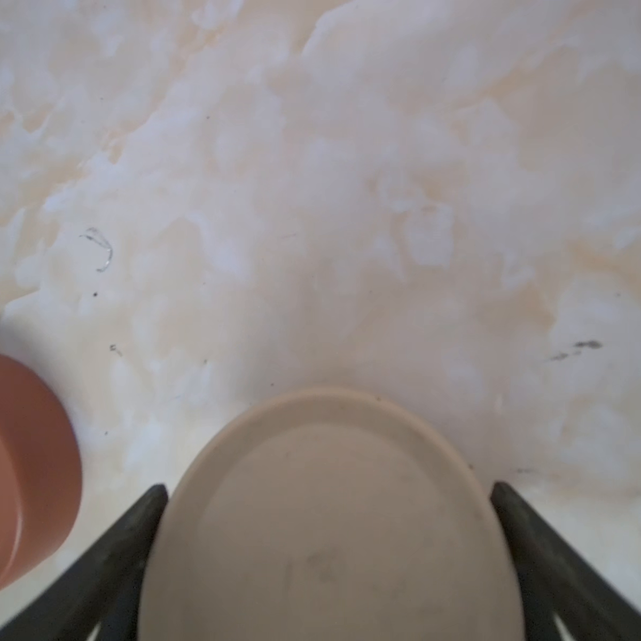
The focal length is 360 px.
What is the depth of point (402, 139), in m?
0.103
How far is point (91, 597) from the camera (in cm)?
6.5
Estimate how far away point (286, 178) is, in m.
0.111
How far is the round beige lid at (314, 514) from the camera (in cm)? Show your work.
Real size ≈ 7.5 cm
Edges: (163, 514), (494, 514)
Apparent size = 494 − 163 = 331 px
Depth = focal length × real size ÷ apparent size = 360 × 7.5 ÷ 331 = 8.2 cm
